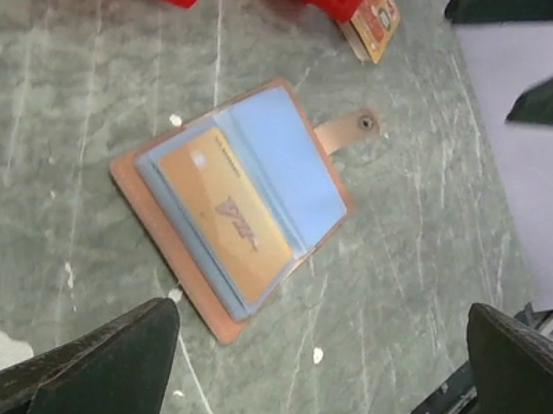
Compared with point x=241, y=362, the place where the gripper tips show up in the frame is higher.
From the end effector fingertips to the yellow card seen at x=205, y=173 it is 15.4 centimetres.
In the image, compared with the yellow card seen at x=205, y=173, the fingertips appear lower.
